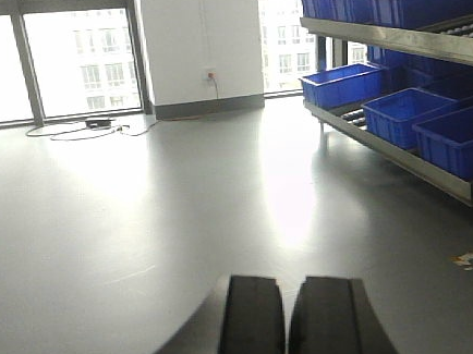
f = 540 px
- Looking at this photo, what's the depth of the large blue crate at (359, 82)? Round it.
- 305 centimetres
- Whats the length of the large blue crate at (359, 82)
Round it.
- 46 centimetres
